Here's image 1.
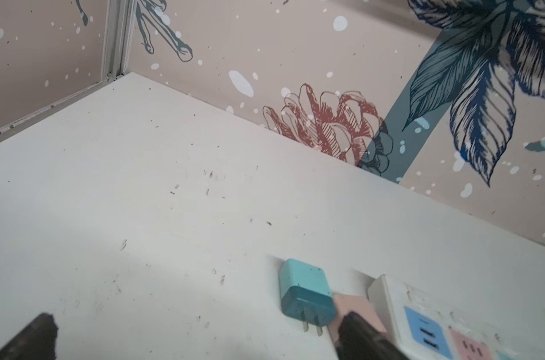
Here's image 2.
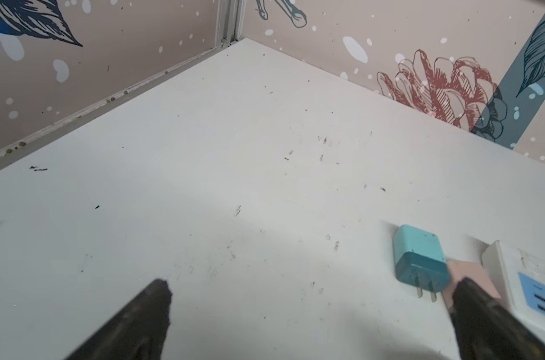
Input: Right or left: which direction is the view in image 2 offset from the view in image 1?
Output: Left
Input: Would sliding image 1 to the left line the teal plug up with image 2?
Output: No
